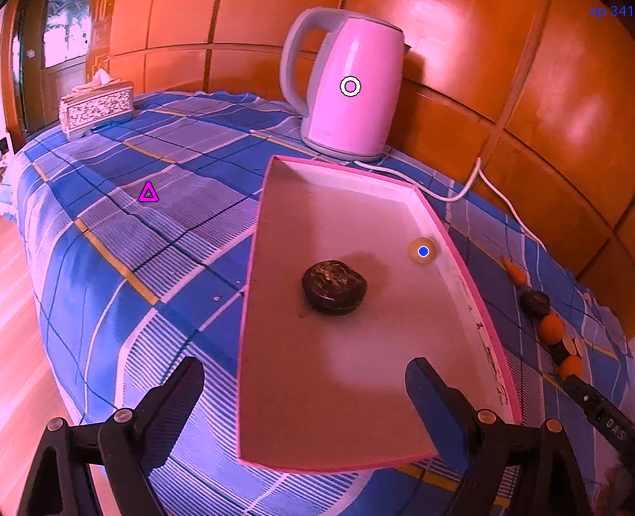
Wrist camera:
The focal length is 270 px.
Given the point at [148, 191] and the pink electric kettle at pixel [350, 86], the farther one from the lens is the pink electric kettle at pixel [350, 86].
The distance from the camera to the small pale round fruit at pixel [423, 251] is 245 millimeters.
